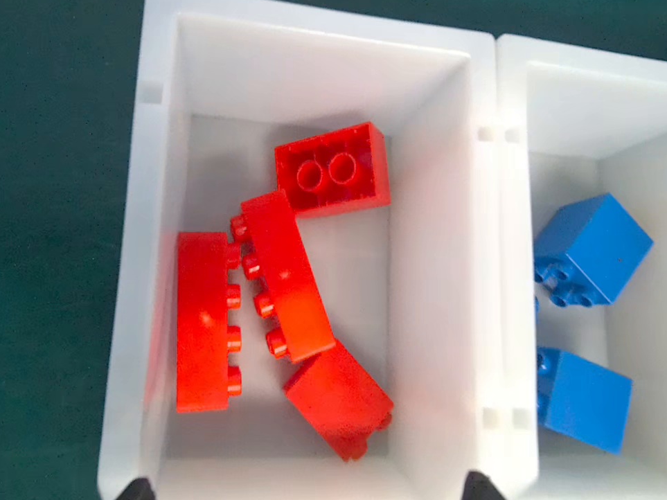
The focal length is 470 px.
Query: If the red lego at 331,170 were moved halfway toward the blue lego at 589,250, would it then be left of the blue lego at 589,250 in the camera's view?
Result: yes
Query: If this photo is mirrored horizontally, which side of the blue lego at 589,250 will the red lego at 331,170 be on, right or left?
Result: right
Query: If rows were numbered upward starting from the bottom edge, which of the blue lego at 589,250 or the red lego at 331,170 would be in a lower-numbered row?
Result: the blue lego
